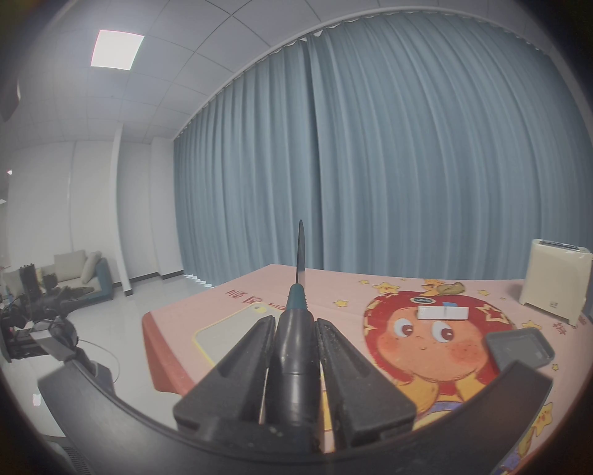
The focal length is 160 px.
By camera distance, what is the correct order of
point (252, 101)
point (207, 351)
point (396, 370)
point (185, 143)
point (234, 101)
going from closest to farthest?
1. point (396, 370)
2. point (207, 351)
3. point (252, 101)
4. point (234, 101)
5. point (185, 143)

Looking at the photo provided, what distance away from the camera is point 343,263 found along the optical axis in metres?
1.113

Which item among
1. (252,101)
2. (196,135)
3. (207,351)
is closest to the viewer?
(207,351)

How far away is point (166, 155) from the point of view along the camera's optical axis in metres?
2.506

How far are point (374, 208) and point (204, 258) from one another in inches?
91.65

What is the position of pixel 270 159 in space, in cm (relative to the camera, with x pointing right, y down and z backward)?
(-22.4, -67.7, -130.0)

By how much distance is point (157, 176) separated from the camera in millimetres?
2441

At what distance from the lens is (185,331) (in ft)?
0.921

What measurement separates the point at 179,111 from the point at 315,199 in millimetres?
2814

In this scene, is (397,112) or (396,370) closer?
(396,370)

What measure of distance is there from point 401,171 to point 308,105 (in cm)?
87.1

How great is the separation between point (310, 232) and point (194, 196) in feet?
6.657

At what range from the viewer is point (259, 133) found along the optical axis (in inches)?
53.71

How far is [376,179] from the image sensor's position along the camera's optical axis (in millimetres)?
941

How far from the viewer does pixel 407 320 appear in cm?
27.5

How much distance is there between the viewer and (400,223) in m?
0.899

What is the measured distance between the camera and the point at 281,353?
6.1cm

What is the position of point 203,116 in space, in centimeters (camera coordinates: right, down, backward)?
(-142.1, -186.9, -189.5)

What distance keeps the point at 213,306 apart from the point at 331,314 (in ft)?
1.033

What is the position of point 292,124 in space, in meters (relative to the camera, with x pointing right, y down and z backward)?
(-0.032, -0.938, -1.163)

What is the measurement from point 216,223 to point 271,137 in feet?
4.039

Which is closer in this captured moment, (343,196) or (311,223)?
(343,196)
